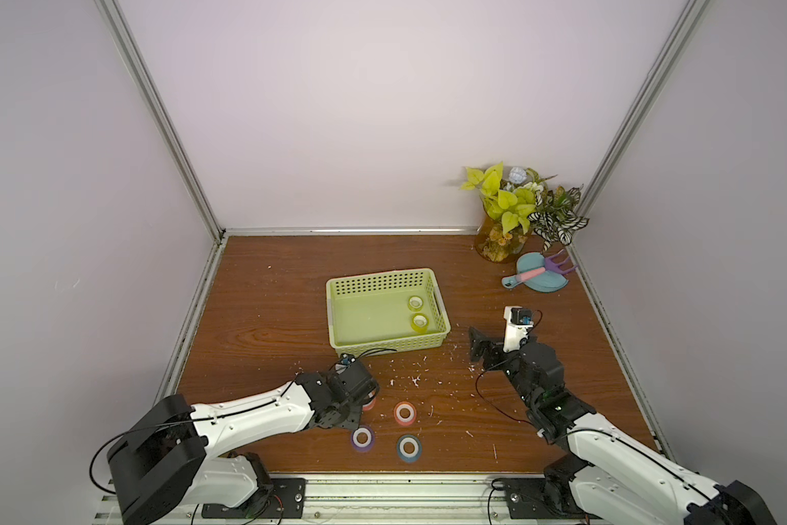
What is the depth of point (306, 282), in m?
1.124
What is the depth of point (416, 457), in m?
0.800
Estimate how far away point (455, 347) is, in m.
0.969
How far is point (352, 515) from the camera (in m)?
0.744
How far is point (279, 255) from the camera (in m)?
1.200
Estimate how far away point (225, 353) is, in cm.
98.1
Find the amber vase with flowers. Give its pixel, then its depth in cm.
(497, 245), 110.4 cm
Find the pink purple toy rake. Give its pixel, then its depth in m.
(549, 266), 1.133 m
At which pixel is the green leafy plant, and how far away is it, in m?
(548, 215), 0.913 m
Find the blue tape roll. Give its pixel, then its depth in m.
(409, 446), 0.813 m
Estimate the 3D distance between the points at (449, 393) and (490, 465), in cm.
16.8
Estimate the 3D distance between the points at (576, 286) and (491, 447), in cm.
56.7
